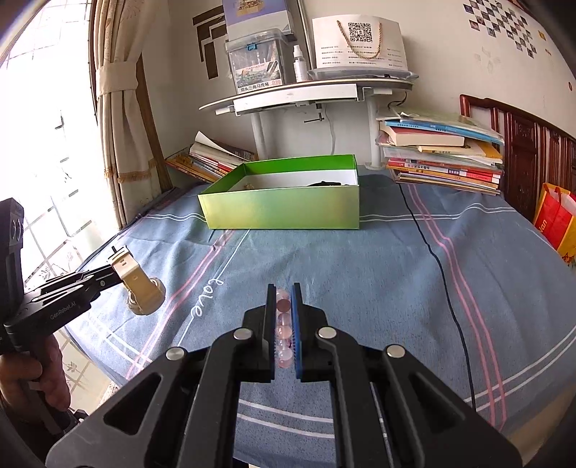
Report the depth value at point <358, 326>.

0.192m.

In three-dimensional space, how far apart are point <425, 106> and point <217, 332>?

0.763m.

Depth estimate for point <454, 325>, please.

0.159m.

Tell me how far into the scene point <434, 188> sits, measured from the camera.

0.399m.

